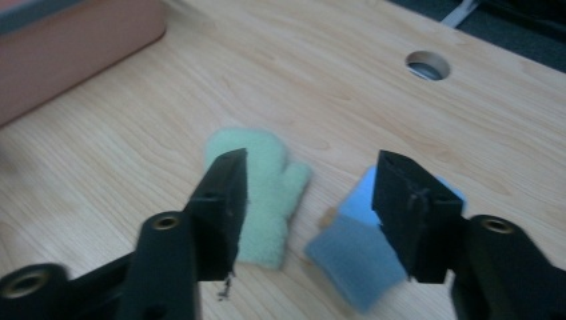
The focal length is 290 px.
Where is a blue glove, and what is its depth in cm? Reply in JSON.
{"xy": [363, 248], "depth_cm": 20.3}
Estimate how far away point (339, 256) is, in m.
0.197
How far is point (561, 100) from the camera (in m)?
0.300
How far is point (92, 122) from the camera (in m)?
0.278
